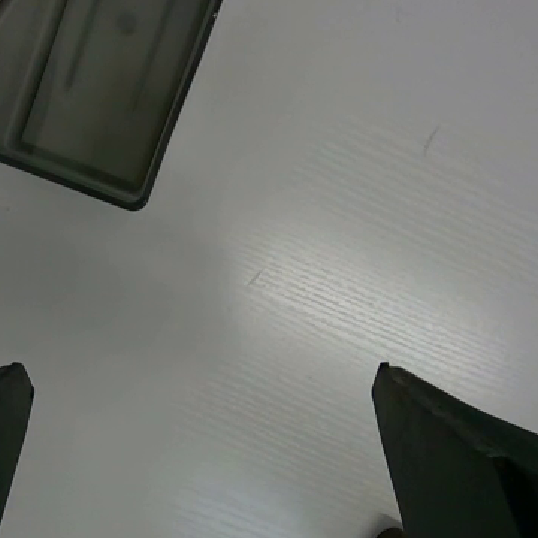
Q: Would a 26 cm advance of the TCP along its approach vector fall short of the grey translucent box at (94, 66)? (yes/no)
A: No.
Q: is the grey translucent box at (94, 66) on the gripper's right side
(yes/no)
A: No.
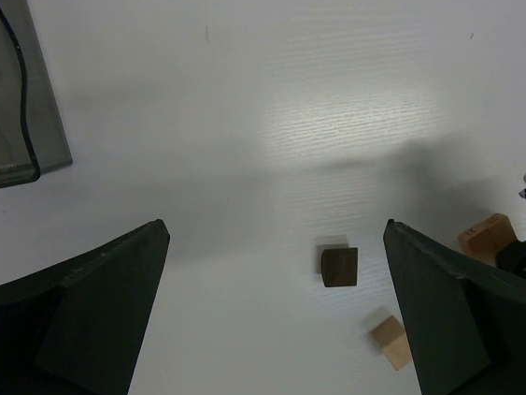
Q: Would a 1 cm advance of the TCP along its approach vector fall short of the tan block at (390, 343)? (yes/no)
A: Yes.
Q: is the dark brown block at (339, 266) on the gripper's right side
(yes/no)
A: Yes.
